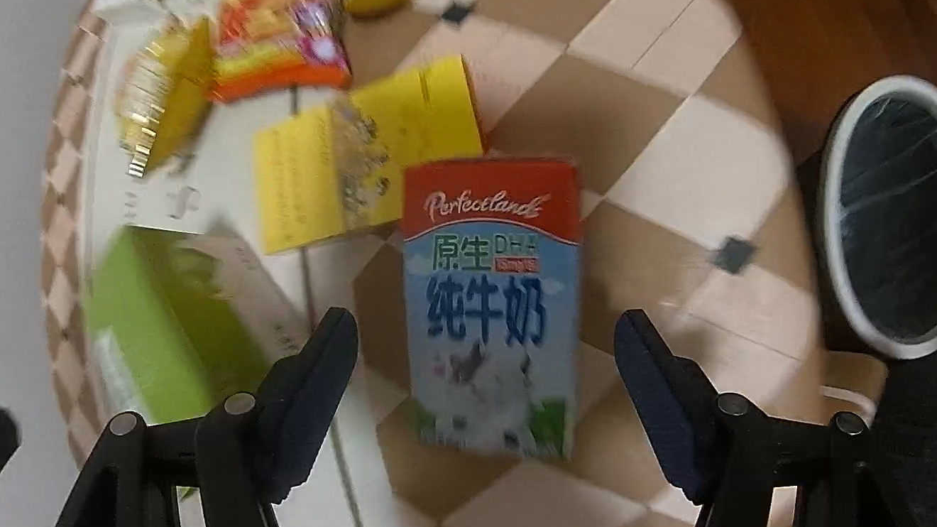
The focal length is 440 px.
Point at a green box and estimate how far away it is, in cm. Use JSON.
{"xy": [155, 344], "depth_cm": 11.0}
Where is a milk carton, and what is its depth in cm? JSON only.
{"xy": [488, 302], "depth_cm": 10.2}
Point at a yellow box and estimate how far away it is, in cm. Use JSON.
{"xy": [360, 160], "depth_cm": 16.5}
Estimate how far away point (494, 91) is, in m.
0.168
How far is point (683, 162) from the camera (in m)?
0.147
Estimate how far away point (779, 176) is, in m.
0.137
